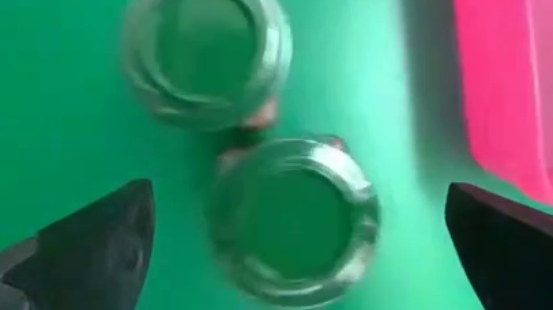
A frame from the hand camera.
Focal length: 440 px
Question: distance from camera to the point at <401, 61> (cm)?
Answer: 21.8

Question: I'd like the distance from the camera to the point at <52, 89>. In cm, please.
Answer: 20.9

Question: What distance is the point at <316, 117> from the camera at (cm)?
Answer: 21.7

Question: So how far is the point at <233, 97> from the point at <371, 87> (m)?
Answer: 0.126

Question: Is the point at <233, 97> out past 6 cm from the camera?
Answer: Yep.

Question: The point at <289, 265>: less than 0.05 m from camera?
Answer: Nope.

